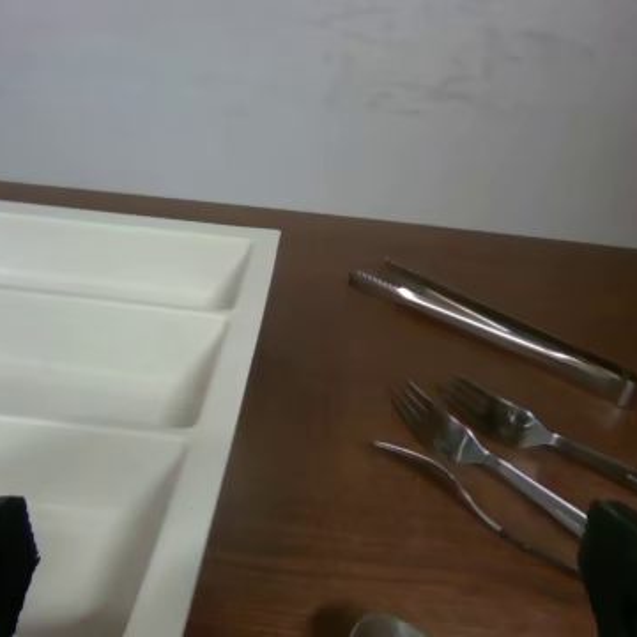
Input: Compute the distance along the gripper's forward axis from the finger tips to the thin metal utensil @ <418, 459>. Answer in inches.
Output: 7.5 in
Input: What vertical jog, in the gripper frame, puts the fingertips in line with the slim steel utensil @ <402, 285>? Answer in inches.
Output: down by 4.1 in
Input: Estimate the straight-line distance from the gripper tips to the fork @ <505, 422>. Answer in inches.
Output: 11.0 in
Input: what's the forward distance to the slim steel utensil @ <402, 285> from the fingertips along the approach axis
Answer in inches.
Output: 14.7 in
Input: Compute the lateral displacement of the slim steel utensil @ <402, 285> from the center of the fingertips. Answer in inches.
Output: right by 3.2 in
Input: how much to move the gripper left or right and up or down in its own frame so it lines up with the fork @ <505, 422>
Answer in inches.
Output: right by 4.8 in, down by 5.1 in
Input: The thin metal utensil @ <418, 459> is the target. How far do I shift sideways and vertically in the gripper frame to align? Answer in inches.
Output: right by 2.6 in, down by 5.4 in
